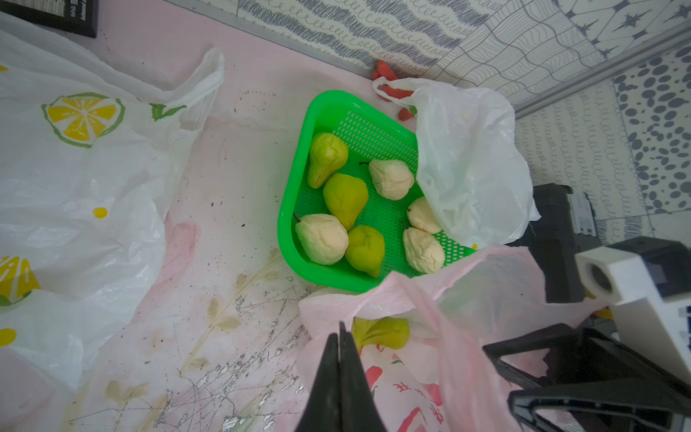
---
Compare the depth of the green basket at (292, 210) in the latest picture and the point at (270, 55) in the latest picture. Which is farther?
The point at (270, 55) in the latest picture, by depth.
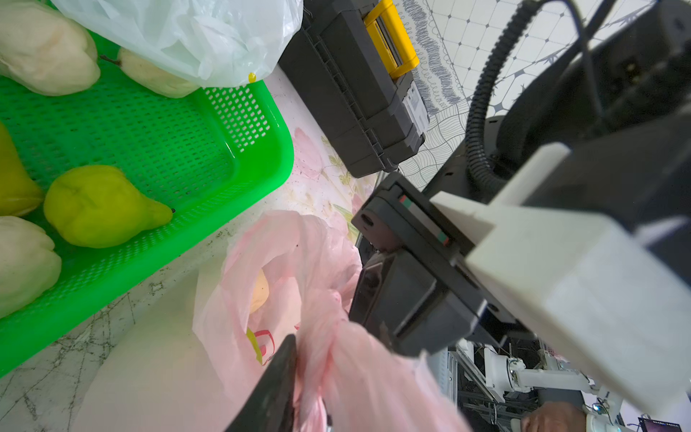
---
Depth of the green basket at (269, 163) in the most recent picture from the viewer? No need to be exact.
34 cm from the camera.
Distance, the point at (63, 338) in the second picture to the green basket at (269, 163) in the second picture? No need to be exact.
About 26 cm, straight-line.
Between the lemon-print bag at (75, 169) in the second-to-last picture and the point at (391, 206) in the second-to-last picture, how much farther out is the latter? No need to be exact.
Depth difference is 27 cm.
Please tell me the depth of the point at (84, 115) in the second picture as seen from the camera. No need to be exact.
26 cm.
